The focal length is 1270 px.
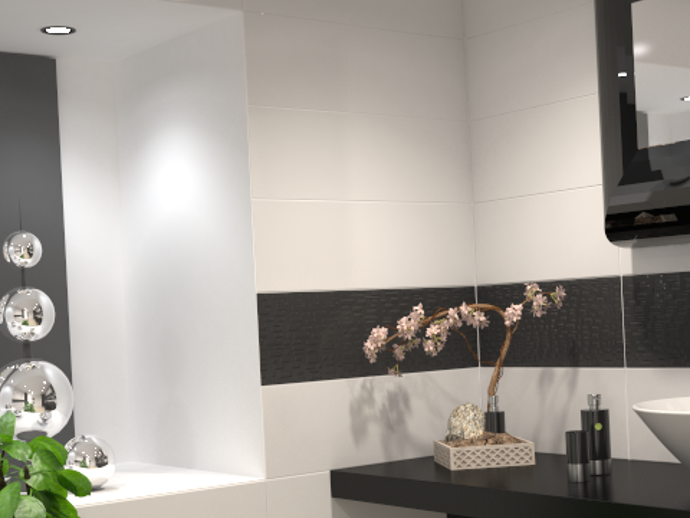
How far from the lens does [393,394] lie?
13.5 ft

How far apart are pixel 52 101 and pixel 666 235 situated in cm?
210

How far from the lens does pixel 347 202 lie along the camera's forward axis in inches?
159

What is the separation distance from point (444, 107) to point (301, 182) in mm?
665

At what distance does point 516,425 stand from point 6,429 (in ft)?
5.86

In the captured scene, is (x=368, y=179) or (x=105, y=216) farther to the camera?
(x=105, y=216)

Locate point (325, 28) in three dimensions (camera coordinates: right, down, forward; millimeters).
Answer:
(-60, -720, 4038)

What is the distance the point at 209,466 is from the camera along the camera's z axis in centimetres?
405

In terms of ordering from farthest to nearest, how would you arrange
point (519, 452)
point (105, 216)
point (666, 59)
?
1. point (105, 216)
2. point (519, 452)
3. point (666, 59)

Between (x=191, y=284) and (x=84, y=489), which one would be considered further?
(x=191, y=284)

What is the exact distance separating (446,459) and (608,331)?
63 cm

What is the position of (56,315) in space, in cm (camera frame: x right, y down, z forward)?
(-97, 19, 431)

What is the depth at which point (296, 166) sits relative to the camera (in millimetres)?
3934

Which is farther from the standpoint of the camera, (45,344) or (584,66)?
(45,344)

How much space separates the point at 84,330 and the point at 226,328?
685 mm

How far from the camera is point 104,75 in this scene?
4.50 m

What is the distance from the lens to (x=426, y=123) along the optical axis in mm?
4265

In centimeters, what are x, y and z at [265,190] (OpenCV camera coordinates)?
(-24, -20, 386)

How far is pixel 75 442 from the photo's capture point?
368 cm

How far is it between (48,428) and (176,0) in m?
1.32

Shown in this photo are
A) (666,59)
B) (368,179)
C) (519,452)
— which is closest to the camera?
(666,59)

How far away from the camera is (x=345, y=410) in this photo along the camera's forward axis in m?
3.99

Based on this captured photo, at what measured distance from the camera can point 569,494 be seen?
3.18m
